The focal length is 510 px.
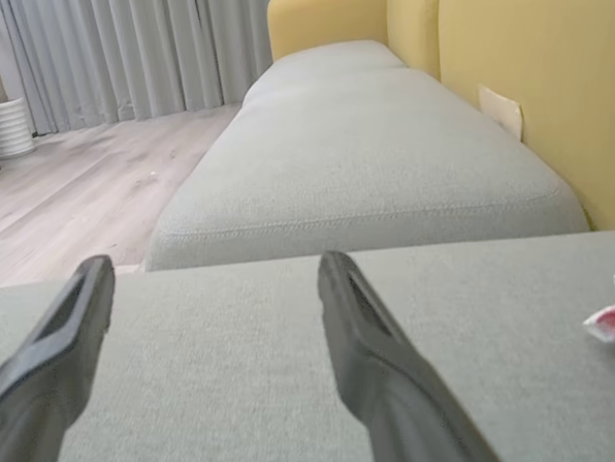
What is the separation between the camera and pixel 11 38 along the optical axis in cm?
363.4

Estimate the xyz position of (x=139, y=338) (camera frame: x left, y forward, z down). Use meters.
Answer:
(0.121, 0.355, 0.079)

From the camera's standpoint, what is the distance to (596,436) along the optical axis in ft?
0.835

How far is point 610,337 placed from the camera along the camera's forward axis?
30.5cm

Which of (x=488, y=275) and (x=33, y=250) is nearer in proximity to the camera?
(x=488, y=275)

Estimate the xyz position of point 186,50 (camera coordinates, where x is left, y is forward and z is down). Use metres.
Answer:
(0.900, 3.700, -1.355)

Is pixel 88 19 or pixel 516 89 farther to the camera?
pixel 88 19

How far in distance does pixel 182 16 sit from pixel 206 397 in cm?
380.6

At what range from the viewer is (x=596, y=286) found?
1.233 ft

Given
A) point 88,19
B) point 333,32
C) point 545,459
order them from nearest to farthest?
point 545,459
point 333,32
point 88,19

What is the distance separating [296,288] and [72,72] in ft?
13.235

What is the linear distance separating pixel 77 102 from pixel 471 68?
3484 mm

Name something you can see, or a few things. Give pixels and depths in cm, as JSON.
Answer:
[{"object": "ribbed white pot", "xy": [15, 125], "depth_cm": 315.4}]

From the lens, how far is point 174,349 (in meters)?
0.338

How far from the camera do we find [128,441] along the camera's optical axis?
0.866 ft

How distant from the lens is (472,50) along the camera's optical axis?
1.212 metres

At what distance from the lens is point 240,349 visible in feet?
1.088

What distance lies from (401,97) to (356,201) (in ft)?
1.800
